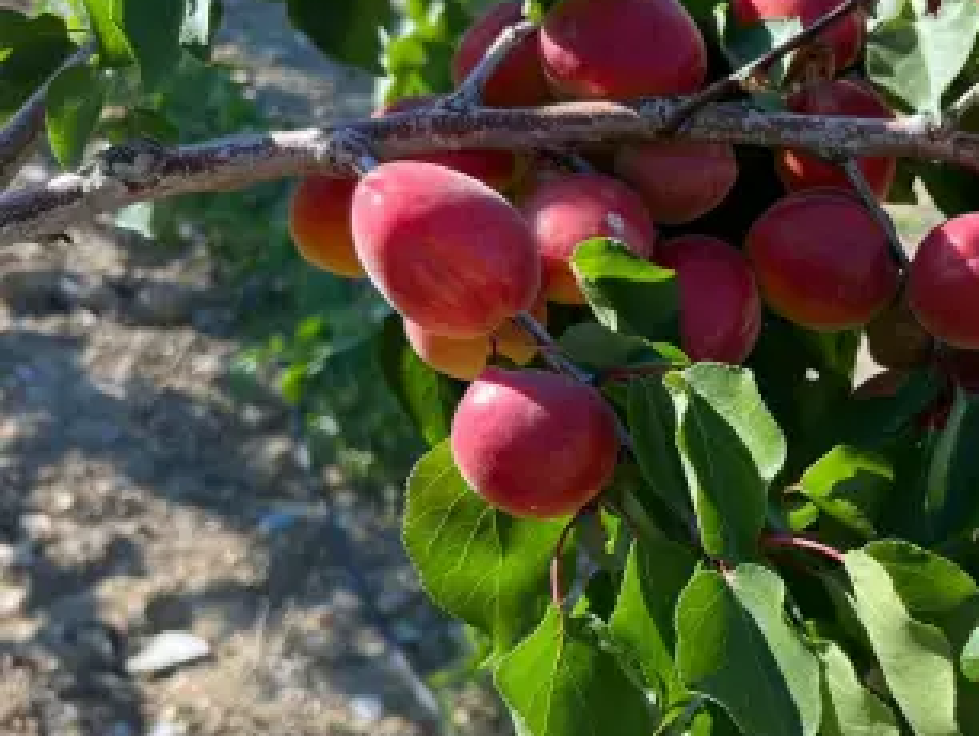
The 3D distance between the green leaf located at (929, 657) and the red blushed apricot located at (443, 248) comes to 0.158 metres.
The distance between the lens and the surface at (625, 344) is 0.710 metres.
The range from the camera to the red blushed apricot located at (443, 248) is 0.708 metres.
